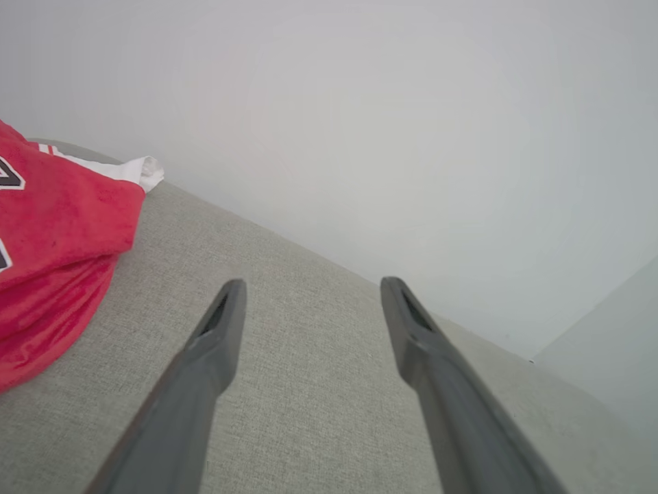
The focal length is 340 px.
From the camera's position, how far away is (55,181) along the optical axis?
22.0cm

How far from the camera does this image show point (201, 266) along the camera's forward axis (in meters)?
0.321

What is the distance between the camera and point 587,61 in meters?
0.503

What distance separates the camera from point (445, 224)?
63.2 cm

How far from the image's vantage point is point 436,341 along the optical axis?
3.09 inches

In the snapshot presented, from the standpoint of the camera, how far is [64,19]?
44.1 cm

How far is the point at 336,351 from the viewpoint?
317 millimetres

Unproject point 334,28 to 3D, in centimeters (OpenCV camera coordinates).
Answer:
(0.7, -30.9, 46.6)

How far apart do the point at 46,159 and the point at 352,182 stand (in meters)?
0.434

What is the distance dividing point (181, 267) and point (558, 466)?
16.65 inches

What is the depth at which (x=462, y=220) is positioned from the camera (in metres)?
0.629

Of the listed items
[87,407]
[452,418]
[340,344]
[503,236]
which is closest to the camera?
[452,418]

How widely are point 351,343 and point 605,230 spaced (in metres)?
0.611

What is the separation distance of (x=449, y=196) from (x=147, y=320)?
52.0 cm

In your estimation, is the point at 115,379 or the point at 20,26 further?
the point at 20,26

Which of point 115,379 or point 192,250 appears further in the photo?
point 192,250

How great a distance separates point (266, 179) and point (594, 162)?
56.4 centimetres

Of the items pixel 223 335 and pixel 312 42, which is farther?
pixel 312 42

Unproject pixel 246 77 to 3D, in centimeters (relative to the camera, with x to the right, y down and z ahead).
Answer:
(-12.3, -25.4, 49.2)

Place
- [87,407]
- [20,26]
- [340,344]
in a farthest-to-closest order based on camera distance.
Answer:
[20,26] → [340,344] → [87,407]

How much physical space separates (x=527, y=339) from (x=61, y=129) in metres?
1.016

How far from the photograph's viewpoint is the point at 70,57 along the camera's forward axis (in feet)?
1.530

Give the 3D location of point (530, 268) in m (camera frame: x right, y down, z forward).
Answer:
(0.403, 0.043, 0.692)
